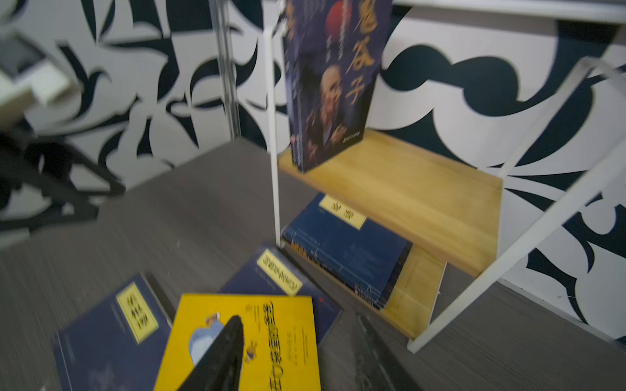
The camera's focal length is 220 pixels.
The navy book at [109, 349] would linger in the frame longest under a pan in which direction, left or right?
Left

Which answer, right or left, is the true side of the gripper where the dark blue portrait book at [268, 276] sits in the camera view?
Left

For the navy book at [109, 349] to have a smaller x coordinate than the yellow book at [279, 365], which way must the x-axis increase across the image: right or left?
Right

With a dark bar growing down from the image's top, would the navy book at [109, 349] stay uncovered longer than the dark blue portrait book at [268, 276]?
Yes

